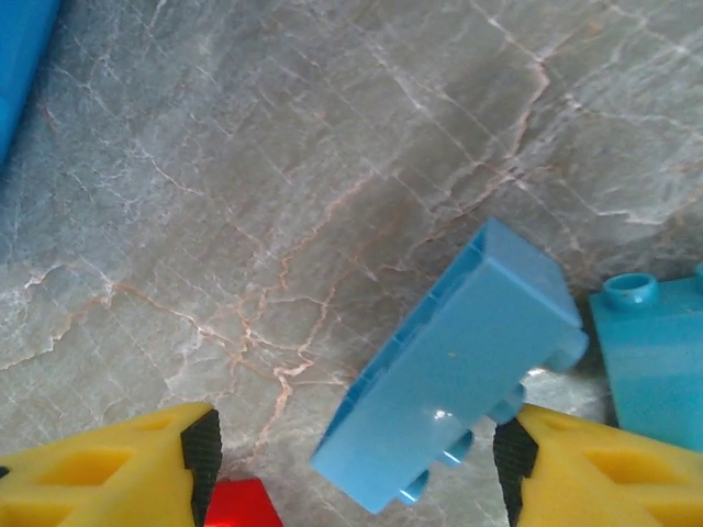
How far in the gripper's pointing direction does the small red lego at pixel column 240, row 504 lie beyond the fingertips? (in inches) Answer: about 0.9 inches
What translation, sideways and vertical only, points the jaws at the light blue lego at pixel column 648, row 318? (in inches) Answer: 2.1 inches to the right, 1.1 inches up
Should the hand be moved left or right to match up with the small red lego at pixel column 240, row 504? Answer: left
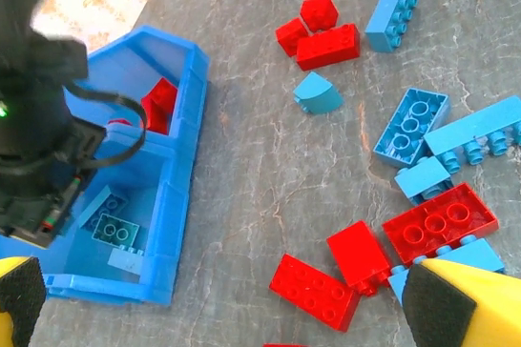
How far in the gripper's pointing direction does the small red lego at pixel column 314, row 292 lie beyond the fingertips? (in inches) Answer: about 5.3 inches
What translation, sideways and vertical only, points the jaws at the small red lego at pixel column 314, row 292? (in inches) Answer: 2.7 inches to the right, 6.2 inches down
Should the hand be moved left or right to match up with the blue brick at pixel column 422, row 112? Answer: right
